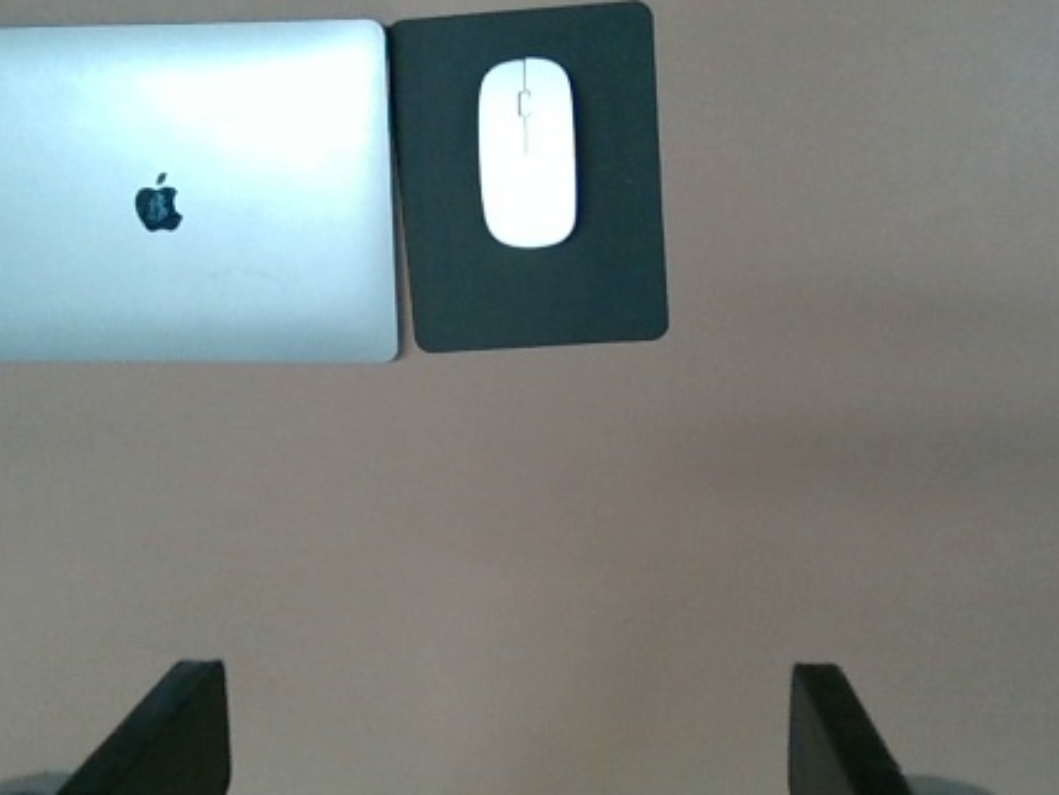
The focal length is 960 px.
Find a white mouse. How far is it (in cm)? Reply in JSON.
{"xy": [527, 154], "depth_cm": 58.9}
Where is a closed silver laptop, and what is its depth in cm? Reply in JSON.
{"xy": [154, 193], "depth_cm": 60.4}
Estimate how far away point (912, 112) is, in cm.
58.3
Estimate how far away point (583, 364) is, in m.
0.621
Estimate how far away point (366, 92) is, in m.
0.584
